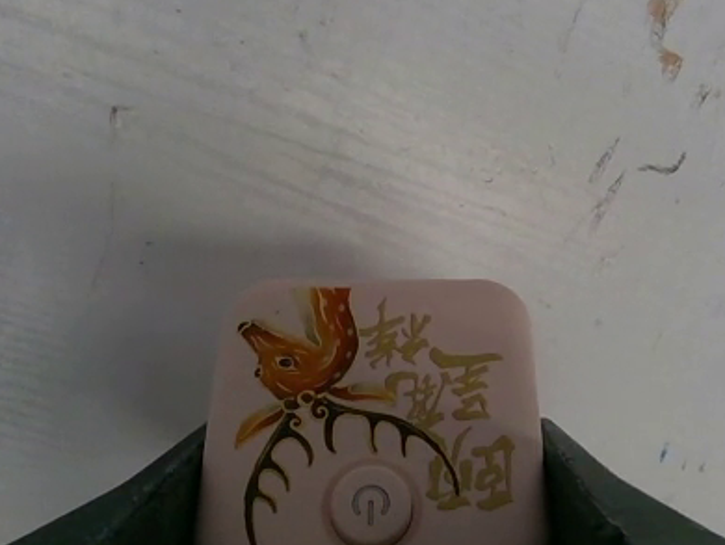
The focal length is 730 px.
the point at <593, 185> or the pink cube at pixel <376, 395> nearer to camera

the pink cube at pixel <376, 395>

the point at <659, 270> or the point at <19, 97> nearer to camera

the point at <19, 97>

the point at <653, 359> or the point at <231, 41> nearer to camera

the point at <231, 41>

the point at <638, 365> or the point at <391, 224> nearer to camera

the point at <391, 224>

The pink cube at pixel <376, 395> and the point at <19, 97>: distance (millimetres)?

96 mm

